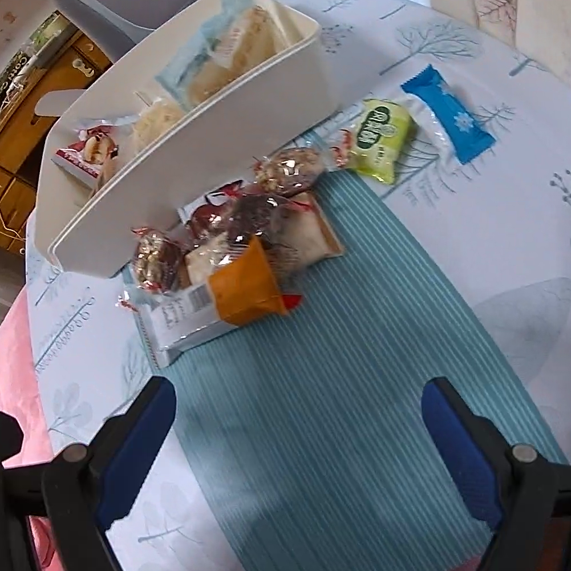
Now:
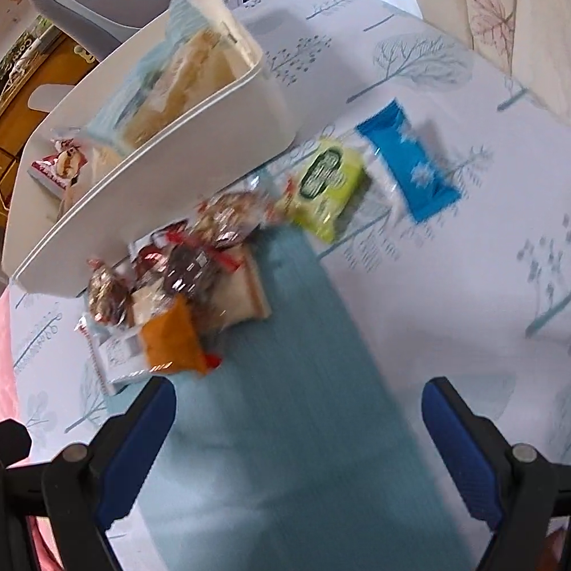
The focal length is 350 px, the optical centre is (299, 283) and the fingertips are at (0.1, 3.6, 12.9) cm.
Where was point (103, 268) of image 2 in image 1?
[153, 233]
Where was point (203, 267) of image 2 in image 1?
[275, 211]
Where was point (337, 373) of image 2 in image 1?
[418, 296]
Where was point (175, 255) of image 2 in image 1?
[239, 206]
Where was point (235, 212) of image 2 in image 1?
[299, 162]
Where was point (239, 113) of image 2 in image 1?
[298, 74]
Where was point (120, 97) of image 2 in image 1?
[180, 61]
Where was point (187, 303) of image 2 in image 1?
[262, 245]
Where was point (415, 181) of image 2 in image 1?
[458, 126]
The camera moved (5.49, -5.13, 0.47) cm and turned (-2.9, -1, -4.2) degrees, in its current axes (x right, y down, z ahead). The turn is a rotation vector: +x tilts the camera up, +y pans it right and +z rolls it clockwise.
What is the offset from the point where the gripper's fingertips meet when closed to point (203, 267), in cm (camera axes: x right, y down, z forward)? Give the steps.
Same point in image 1: (275, 211)
Lens distortion: small
With the camera's turn undone = (275, 211) rotated by (2.9, 1, 4.2) degrees = (287, 191)
Shift in x = 287 - 203 = 84 px
Pixels from centre = 287 - 299 = -12 px
Depth = (focal length * move right - pixels from centre * move ahead) / shift = (350 * 5.49 - (-12) * 0.47) / 84 = (1921.5 - (-5.64)) / 84 = 1927.14 / 84 = 22.9 cm
Right of the camera = (x - centre x) * depth / focal length = (203 - 299) * 22.9 / 350 = -6.3 cm
Down from the camera = (y - centre y) * depth / focal length = (267 - 283) * 22.9 / 350 = -1.0 cm
Offset = (right, down, depth) - fingertips = (-6.3, -1.0, 22.9) - (0.1, 3.6, 12.9) = (-6.4, -4.6, 10.0) cm
Would the fingertips close on that exact spot? no
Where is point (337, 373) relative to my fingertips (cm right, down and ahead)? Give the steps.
Same point in image 1: (418, 296)
Lens distortion: small
With the camera's turn undone = (418, 296) rotated by (2.9, 1, 4.2) degrees = (424, 287)
Shift in x = 424 - 337 = 87 px
Pixels from centre = 424 - 299 = 125 px
Depth = (focal length * move right - pixels from centre * move ahead) / shift = (350 * 5.49 - 125 * 0.47) / 87 = (1921.5 - 58.75) / 87 = 1862.75 / 87 = 21.4 cm
Right of the camera ~ 2.4 cm
Down from the camera ~ 5.7 cm
Offset = (right, down, depth) - fingertips = (2.4, 5.7, 21.4) - (0.1, 3.6, 12.9) = (2.3, 2.1, 8.5) cm
Would the fingertips close on that exact spot? no
